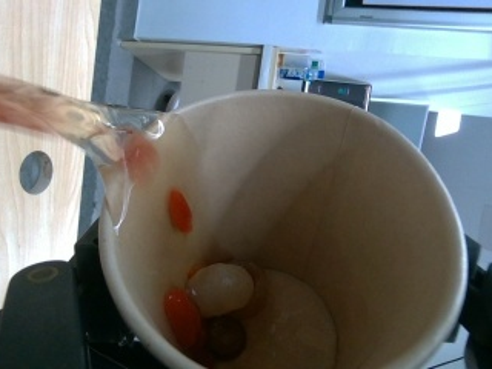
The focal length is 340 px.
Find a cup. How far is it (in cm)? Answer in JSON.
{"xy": [317, 196], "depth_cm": 12.2}
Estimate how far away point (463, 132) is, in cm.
204.7
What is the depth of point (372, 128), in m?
0.091
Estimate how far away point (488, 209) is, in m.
2.074
